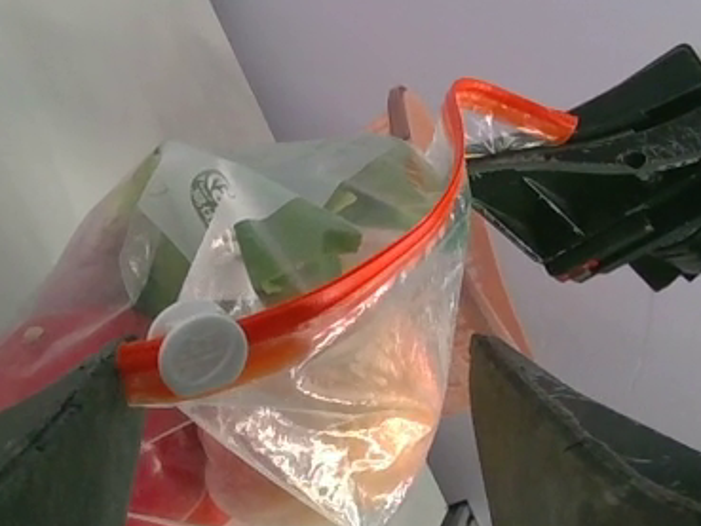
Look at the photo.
What is the Euclidean distance between the surface at (411, 428) and the surface at (308, 154) (centimeters)? Use a full sentence. -> The 3D distance between the surface at (411, 428) and the surface at (308, 154) comes to 8.2 cm.
Not the pixel distance, the real one: how far is the surface at (268, 111) from the surface at (303, 56) (centimeters)? Use a full sentence. -> The distance separating the surface at (268, 111) and the surface at (303, 56) is roughly 7.9 cm.
How distant is the surface at (327, 471) from the surface at (662, 103) (centimeters)? Use a full sentence. -> The distance from the surface at (662, 103) to the surface at (327, 471) is 22.9 cm.
How far is the surface at (662, 103) beyond the surface at (327, 471) as seen from the camera (centimeters)? Use a full sentence. -> With the surface at (327, 471) set to zero depth, the surface at (662, 103) sits at 14.0 cm.
In this picture, how far from the camera is the surface at (303, 56) (centimeters)? Use a full sentence. -> The camera's distance to the surface at (303, 56) comes out to 90.0 cm.
In terms of distance to the camera, which is greater: the surface at (42, 411) or the surface at (268, 111)? Use a full sentence. -> Of the surface at (42, 411) and the surface at (268, 111), the more remote from the camera is the surface at (268, 111).
Estimate the camera's range to the surface at (308, 154). Measure in centimeters. Use a full sentence. -> In this image, the depth of the surface at (308, 154) is roughly 21.4 cm.
